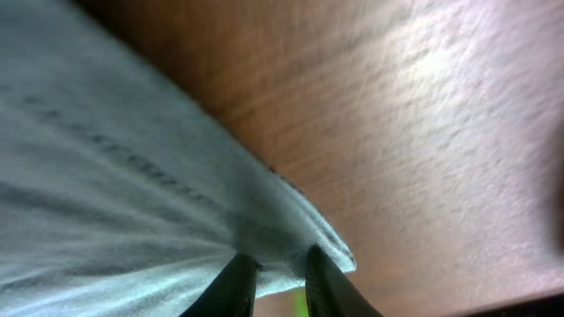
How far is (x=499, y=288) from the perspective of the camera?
163 mm

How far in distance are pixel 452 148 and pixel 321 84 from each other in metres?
0.041

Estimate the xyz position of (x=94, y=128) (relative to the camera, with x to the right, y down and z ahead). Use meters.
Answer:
(-0.037, -0.006, 0.057)

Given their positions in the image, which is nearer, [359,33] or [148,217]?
[359,33]

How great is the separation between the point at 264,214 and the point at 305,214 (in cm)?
1.2

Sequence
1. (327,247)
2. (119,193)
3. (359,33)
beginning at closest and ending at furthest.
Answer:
1. (359,33)
2. (119,193)
3. (327,247)

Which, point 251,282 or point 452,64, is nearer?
point 452,64

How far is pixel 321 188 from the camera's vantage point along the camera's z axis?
7.6cm

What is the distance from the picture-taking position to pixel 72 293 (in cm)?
9.7

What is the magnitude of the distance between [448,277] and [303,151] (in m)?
0.122

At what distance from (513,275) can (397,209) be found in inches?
4.52

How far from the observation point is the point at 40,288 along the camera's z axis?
0.300 ft

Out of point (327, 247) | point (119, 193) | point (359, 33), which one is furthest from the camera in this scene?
point (327, 247)

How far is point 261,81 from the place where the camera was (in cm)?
5.2

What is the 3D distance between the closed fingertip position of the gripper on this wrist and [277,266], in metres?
0.005

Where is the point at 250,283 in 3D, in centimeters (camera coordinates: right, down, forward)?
(-0.9, 3.8, 8.6)

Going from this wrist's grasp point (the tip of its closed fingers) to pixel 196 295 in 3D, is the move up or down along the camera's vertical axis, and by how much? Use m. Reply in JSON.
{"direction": "down", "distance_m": 0.019}

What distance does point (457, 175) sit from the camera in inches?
3.12

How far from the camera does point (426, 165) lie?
0.074m

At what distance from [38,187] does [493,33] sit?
100 millimetres

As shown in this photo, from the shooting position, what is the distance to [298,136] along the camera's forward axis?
62 millimetres

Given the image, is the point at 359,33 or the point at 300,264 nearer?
the point at 359,33

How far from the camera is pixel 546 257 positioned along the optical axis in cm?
13.5

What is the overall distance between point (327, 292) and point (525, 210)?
83mm

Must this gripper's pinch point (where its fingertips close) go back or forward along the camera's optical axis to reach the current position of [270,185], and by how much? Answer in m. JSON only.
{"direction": "back", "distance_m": 0.022}

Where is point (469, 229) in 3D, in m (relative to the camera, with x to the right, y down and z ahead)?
(0.069, 0.026, 0.104)

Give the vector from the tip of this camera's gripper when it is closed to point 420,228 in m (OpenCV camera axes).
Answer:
(0.049, -0.010, 0.004)
